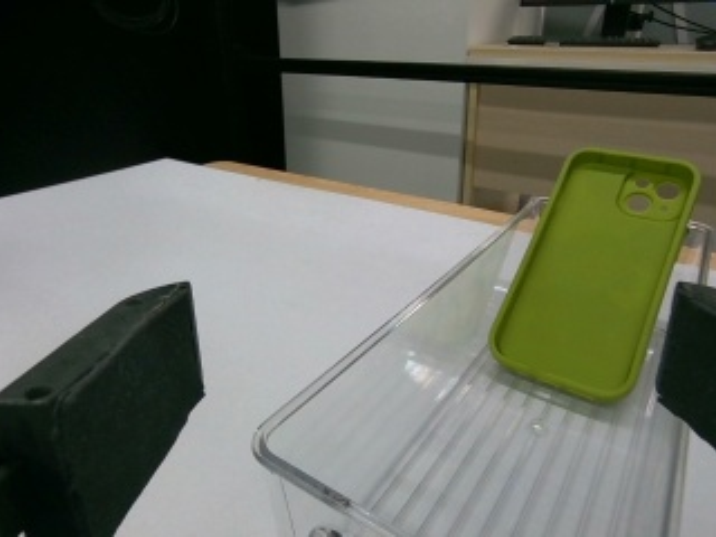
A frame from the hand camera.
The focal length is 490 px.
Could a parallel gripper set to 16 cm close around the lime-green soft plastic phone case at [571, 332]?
yes
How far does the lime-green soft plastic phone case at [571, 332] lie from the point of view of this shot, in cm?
Close to 25.9 cm.
